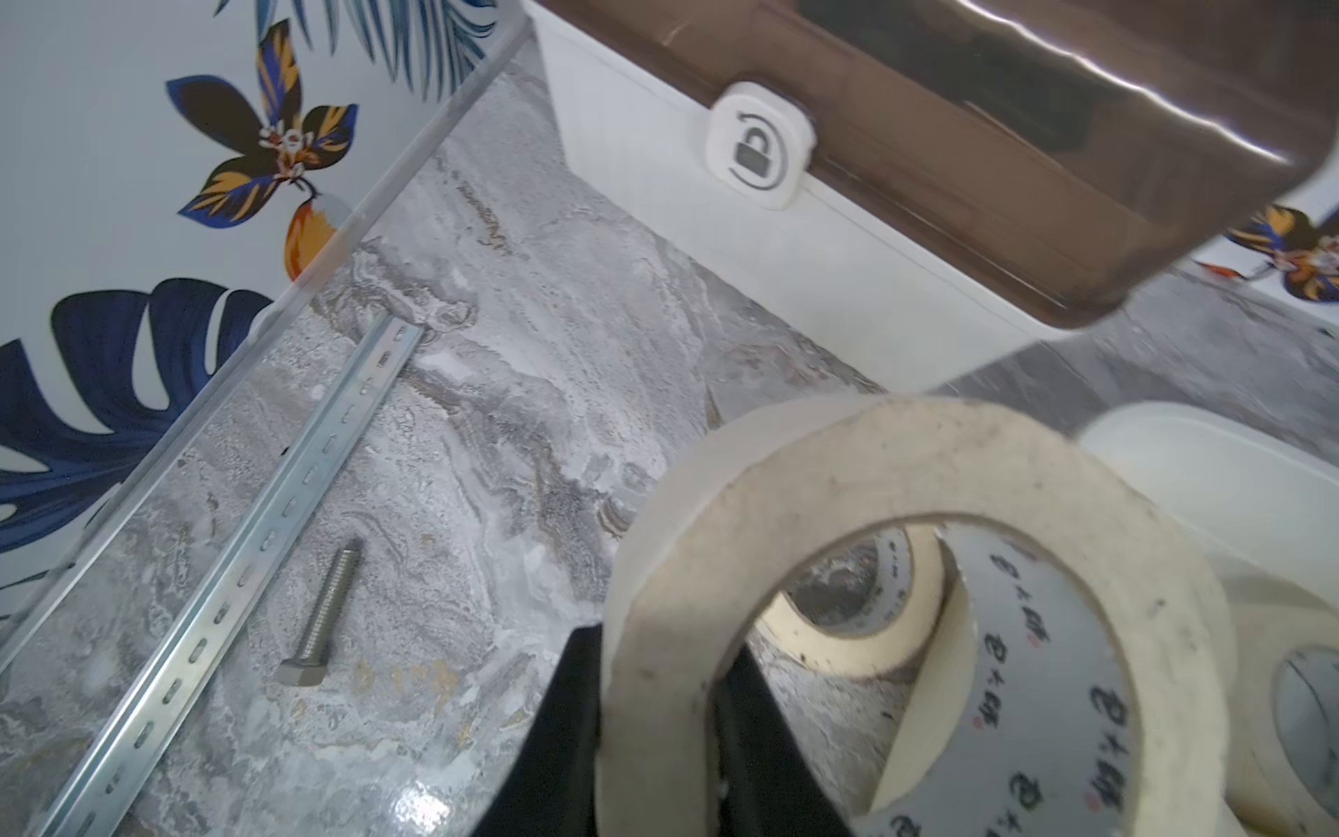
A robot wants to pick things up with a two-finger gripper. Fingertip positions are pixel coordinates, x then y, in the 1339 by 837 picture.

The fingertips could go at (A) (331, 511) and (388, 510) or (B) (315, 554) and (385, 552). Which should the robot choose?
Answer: B

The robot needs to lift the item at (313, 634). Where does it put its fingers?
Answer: [[300, 610], [360, 616]]

